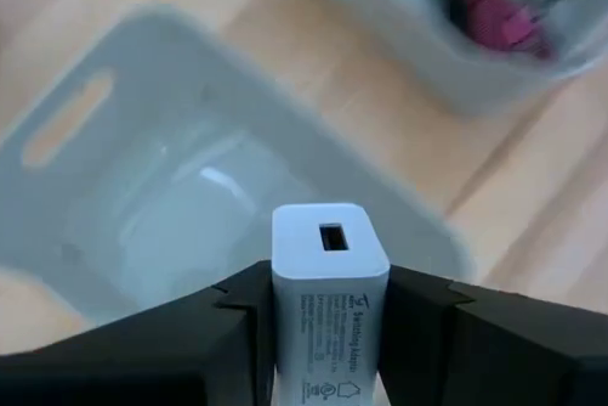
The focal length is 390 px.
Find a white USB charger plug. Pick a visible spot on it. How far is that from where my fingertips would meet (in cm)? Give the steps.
Where the fingertips would meet: pixel (315, 276), depth ≈ 11.0 cm
White USB charger plug: pixel (329, 303), depth ≈ 8.1 cm
Forward = object depth - fingertip depth = 8.1 - 11.0 = -2.9 cm
Right of the fingertips ≈ 0.0 cm
Down from the fingertips ≈ 0.1 cm
Total distance = sqrt(forward^2 + right^2 + down^2) = sqrt((-2.9)^2 + 0.0^2 + 0.1^2) = 2.9 cm
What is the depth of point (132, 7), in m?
0.276
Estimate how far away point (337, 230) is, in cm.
9.7
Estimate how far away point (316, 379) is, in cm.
8.7
